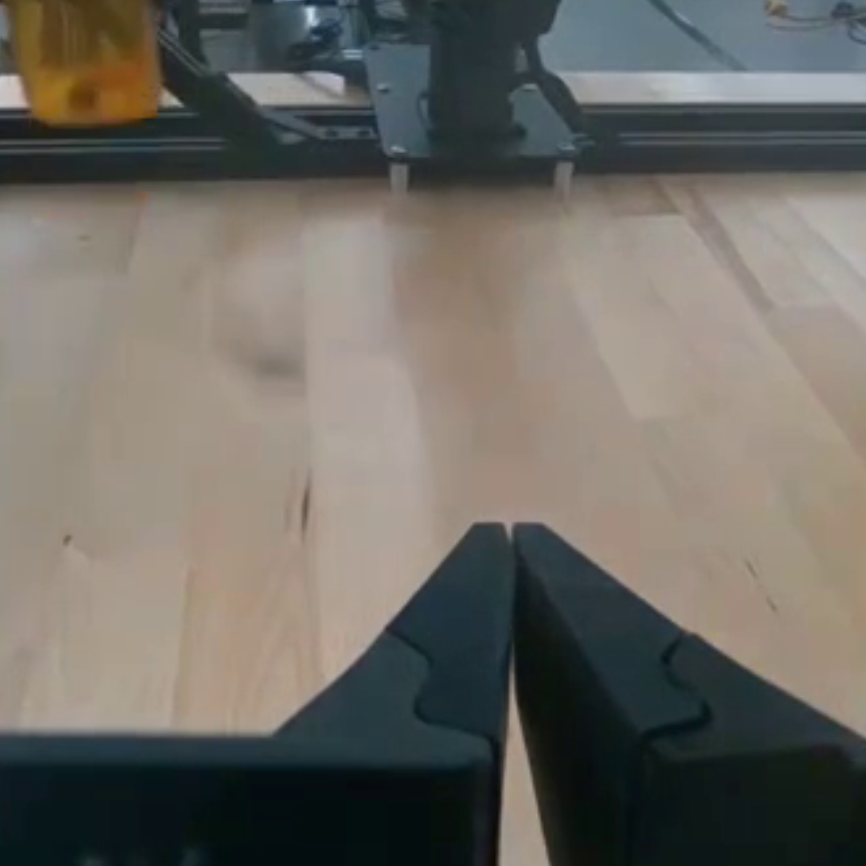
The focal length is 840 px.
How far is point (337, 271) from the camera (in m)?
0.46
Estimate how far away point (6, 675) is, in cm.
26.7
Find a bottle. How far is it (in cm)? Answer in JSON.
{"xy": [77, 1], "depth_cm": 22.0}
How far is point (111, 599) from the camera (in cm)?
29.1
